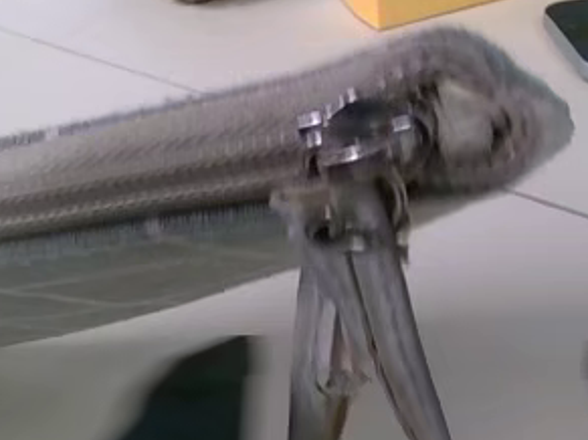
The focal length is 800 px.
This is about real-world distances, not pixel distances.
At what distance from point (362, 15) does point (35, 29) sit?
19.7 cm

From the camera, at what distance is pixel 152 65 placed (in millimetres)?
425

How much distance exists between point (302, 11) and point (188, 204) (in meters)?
0.375

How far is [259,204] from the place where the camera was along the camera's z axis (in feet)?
0.309

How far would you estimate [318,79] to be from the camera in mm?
90

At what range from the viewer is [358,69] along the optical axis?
0.088 metres

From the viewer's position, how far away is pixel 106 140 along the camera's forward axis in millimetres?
99

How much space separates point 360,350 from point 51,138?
47mm

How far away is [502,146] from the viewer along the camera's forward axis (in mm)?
88

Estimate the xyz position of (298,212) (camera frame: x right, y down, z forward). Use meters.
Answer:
(0.001, -0.001, 0.090)

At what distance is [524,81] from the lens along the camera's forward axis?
0.087 m

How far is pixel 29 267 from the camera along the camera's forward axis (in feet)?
0.364

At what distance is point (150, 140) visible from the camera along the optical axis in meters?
0.097

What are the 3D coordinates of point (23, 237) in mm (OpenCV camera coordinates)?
(-34, 2, 103)

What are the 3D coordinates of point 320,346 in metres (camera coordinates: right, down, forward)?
(0.003, 0.015, 0.091)
